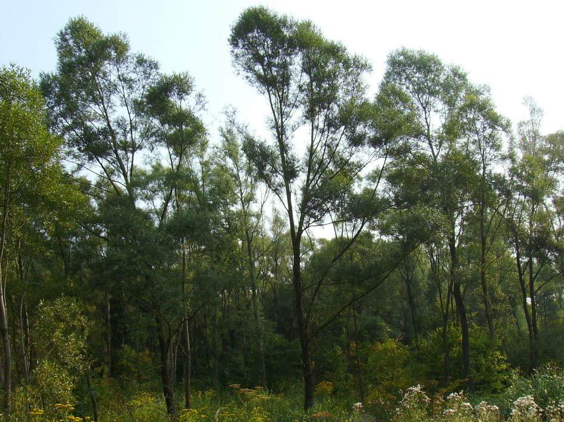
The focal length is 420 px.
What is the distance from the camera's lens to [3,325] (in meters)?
7.81

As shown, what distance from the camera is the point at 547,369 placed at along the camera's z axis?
11678 millimetres

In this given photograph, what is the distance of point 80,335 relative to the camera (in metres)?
12.7

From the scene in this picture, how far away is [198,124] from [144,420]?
1036cm

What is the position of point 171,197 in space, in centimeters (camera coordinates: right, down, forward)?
(-436, -51, 1634)

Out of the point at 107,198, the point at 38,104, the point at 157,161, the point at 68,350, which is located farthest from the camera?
the point at 157,161

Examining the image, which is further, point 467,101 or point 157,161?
point 157,161

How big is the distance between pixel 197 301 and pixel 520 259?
17140mm

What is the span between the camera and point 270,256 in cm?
3403

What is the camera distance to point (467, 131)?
56.4ft

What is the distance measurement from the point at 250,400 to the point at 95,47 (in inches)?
532

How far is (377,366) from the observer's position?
68.2ft

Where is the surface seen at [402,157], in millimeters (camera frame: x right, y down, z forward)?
(4192, -1868, 14666)

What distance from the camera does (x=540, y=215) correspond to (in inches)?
811

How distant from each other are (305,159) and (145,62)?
22.1ft

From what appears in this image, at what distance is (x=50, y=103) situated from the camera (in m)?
13.7

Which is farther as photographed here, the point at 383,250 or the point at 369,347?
the point at 369,347

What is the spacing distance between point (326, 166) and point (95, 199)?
11.9 m

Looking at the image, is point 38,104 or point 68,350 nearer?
point 38,104

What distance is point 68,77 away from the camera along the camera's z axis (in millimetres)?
14034

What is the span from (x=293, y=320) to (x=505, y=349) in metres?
16.2

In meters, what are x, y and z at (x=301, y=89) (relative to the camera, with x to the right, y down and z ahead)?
(0.64, -4.06, 14.02)

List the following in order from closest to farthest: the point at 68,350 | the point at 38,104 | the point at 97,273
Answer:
the point at 38,104 → the point at 68,350 → the point at 97,273
